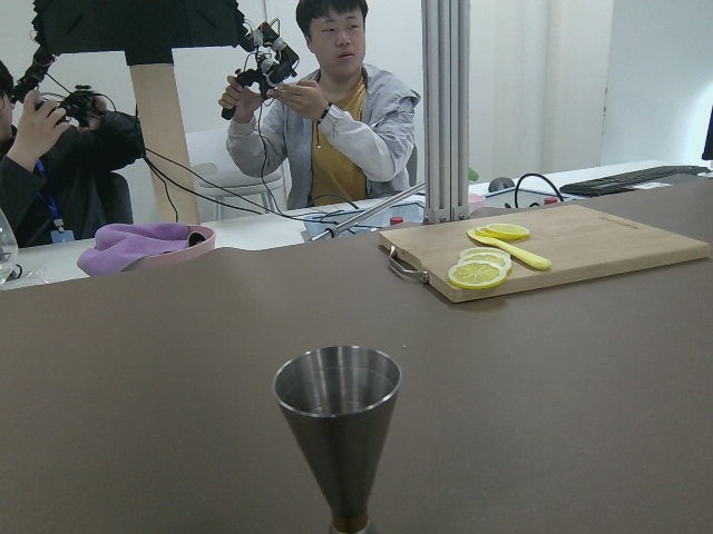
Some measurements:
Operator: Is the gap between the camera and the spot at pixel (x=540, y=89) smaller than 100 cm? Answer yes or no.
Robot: No.
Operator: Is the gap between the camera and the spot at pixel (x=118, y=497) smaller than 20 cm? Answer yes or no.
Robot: No.
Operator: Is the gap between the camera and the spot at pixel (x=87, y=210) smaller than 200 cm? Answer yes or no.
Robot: Yes.
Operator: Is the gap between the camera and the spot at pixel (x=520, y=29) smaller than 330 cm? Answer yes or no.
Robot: Yes.
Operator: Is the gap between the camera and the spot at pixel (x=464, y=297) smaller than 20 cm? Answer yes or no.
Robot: No.
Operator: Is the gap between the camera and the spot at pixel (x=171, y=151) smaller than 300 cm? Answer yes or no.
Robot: Yes.
